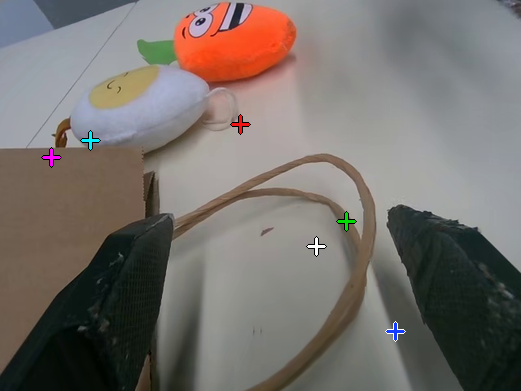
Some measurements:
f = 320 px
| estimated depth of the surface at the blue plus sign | 4 inches |
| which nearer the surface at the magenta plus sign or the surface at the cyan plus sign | The surface at the magenta plus sign |
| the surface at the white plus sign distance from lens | 5 inches |
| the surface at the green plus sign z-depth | 5 inches |
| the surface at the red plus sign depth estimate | 8 inches |
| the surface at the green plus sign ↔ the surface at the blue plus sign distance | 2 inches |
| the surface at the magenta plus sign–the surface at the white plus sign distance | 5 inches |
